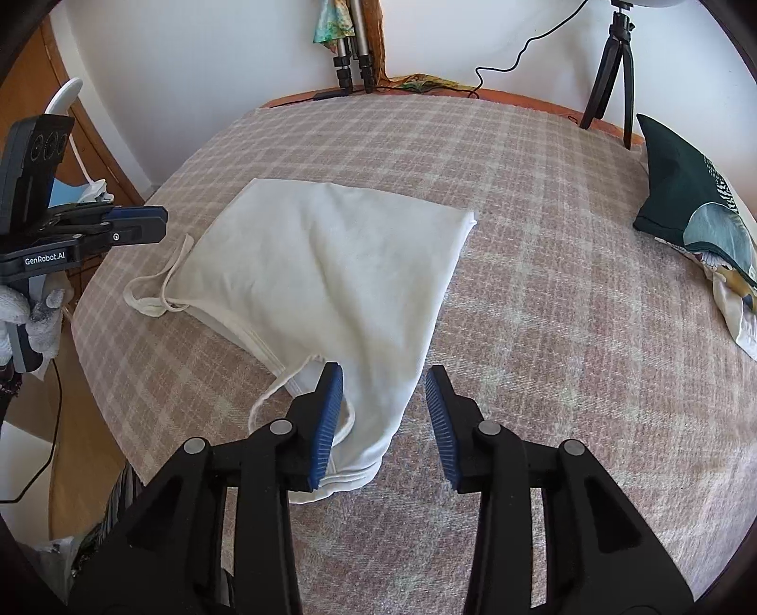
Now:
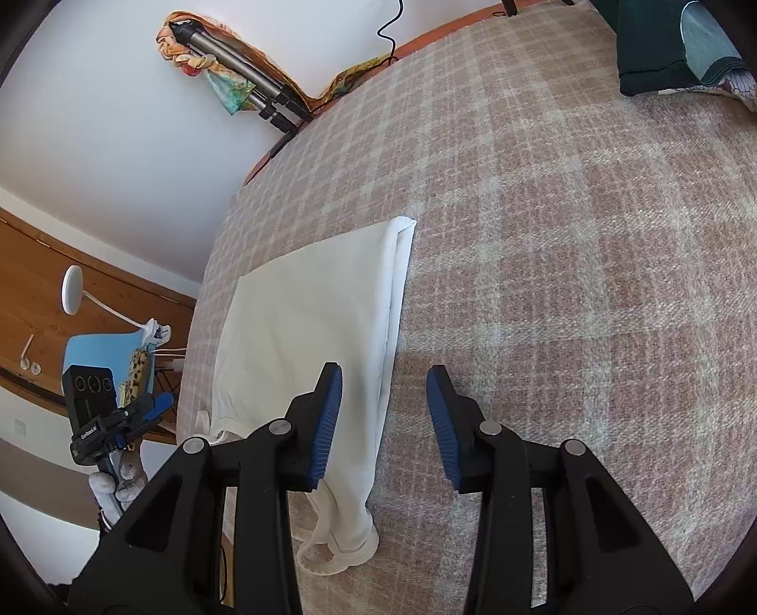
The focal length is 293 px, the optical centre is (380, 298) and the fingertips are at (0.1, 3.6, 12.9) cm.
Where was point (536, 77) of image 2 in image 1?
[583, 182]
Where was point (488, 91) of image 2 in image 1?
[548, 170]
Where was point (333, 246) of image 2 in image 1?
[401, 203]
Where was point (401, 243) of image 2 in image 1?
[463, 230]
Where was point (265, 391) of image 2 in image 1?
[280, 291]
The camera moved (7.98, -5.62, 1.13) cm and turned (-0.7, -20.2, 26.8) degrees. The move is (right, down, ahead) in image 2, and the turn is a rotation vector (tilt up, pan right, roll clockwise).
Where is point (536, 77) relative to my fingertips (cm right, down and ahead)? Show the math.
Match in image 1: (583, 182)
Lens distortion: too large to triangulate
Depth by eye ≈ 13.4 cm
Right of the camera ≈ 10.6 cm
Down from the camera ≈ -15.1 cm
From the fingertips = (right, down, depth) − fingertips = (10.6, -15.1, 13.4) − (0.1, 3.6, 12.9) = (10.5, -18.7, 0.5) cm
Is that point where the fingertips would close? no
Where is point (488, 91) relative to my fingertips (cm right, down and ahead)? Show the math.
Match in image 1: (548, 170)
Lens distortion: significant, but it mostly cancels in the depth
With the camera's turn undone = (548, 170) rotated by (0.7, 20.2, -26.8) degrees = (611, 21)
Shift in x = 611 − 488 = 123 px
Pixels from centre = 611 − 380 = 231 px
Depth = (focal length × move right − pixels from centre × move ahead) / shift = (293 × 7.98 − 231 × 1.13) / 123 = (2338.14 − 261.03) / 123 = 2077.11 / 123 = 16.9 cm
Right of the camera ≈ 8.2 cm
Down from the camera ≈ -15.8 cm
From the fingertips = (right, down, depth) − fingertips = (8.2, -15.8, 16.9) − (0.1, 3.6, 12.9) = (8.1, -19.4, 4.0) cm
Is that point where the fingertips would close? no
